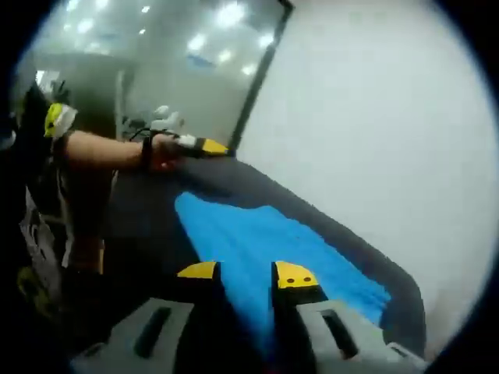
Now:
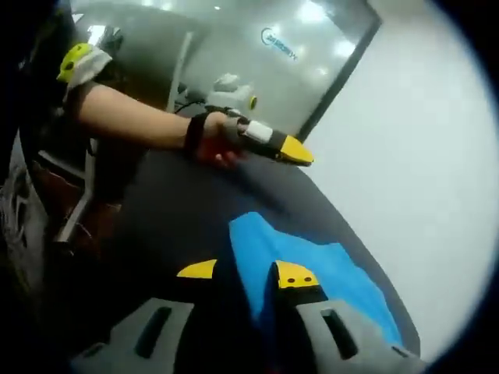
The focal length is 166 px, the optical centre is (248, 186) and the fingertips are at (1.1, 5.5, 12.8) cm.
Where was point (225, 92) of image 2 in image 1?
[161, 120]
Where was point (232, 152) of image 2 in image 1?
[174, 159]
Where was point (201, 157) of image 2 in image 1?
[153, 168]
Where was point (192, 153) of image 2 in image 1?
[147, 167]
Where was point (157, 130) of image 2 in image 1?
[121, 156]
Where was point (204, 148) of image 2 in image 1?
[153, 161]
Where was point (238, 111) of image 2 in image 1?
[172, 130]
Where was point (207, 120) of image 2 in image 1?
[152, 141]
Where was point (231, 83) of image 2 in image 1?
[164, 113]
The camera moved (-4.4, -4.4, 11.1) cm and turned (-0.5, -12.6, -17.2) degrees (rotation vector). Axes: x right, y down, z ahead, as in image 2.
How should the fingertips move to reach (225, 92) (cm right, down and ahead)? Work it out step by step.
Same point in image 1: (161, 120)
Lens distortion: too large to triangulate
Depth ≈ 22.3 cm
Right of the camera ≈ -3.5 cm
Down from the camera ≈ -14.5 cm
Offset = (right, down, depth) - fingertips = (-3.5, -14.5, 22.3) - (1.1, 5.5, 12.8) = (-4.6, -20.0, 9.5) cm
Would closing now pinch that exact spot? no
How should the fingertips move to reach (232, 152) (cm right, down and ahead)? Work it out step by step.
Same point in image 1: (174, 159)
Lens distortion: too large to triangulate
Depth ≈ 24.5 cm
Right of the camera ≈ -2.4 cm
Down from the camera ≈ -5.2 cm
Offset = (right, down, depth) - fingertips = (-2.4, -5.2, 24.5) - (1.1, 5.5, 12.8) = (-3.5, -10.7, 11.7) cm
Would closing now pinch that exact spot? no
